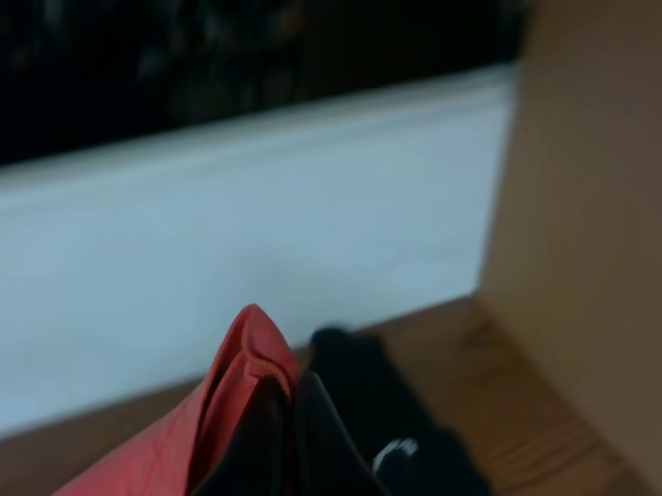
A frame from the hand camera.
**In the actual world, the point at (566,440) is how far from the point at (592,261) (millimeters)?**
Estimated: 243 millimeters.

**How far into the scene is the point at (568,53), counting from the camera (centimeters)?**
54.4 centimeters or so.

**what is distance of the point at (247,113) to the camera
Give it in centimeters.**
Roughly 53.5 centimeters from the viewpoint.

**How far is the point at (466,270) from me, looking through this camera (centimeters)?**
It's about 79.5 centimeters away.

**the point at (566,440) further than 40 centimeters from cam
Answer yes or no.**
yes

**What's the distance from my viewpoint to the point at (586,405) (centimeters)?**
64.1 centimeters.

